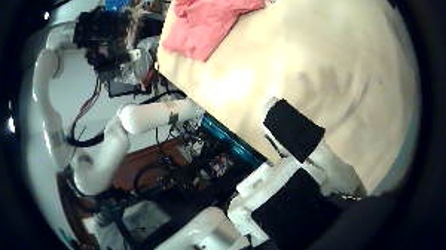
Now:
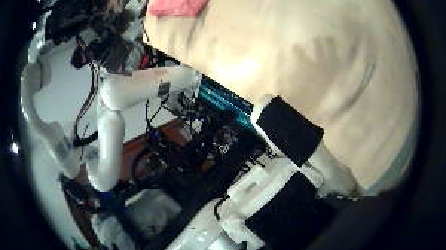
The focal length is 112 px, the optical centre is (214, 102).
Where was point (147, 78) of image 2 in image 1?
[161, 109]
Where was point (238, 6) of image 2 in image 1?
[238, 61]
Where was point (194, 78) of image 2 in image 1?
[198, 110]
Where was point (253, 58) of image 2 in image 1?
[246, 106]
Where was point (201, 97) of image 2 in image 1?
[203, 126]
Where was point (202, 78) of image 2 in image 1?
[206, 113]
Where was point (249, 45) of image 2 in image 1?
[243, 95]
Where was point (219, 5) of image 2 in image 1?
[224, 54]
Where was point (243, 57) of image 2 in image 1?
[238, 103]
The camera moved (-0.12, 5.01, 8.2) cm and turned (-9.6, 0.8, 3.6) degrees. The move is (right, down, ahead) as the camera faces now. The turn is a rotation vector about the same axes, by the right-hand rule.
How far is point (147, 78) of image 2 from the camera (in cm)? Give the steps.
Same point in image 1: (161, 109)
Lens distortion: too large to triangulate
Depth by eye ≈ 29.5 cm
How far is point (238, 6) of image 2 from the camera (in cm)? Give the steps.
Same point in image 1: (238, 61)
Lens distortion: too large to triangulate
Depth by eye ≈ 20.7 cm
